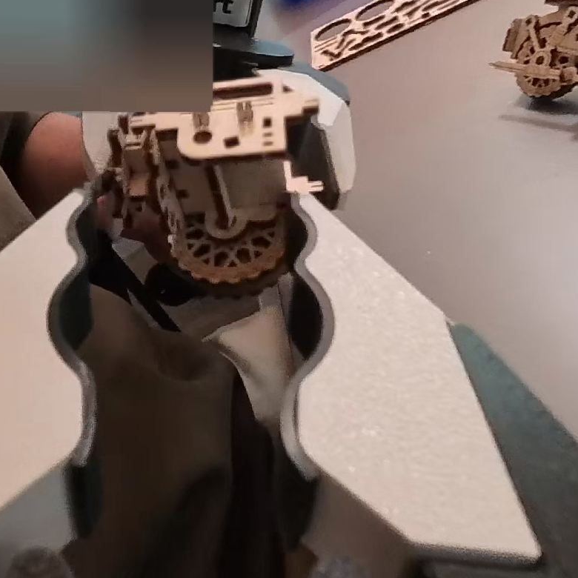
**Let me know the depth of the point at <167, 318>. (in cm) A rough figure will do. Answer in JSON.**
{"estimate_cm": 30}

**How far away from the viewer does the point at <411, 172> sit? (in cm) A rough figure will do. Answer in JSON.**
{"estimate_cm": 32}

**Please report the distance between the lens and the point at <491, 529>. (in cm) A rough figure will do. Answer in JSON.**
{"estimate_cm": 7}

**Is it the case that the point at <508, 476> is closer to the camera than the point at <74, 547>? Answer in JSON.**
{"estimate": true}

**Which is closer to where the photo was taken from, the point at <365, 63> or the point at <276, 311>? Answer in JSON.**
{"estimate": "point at <276, 311>"}

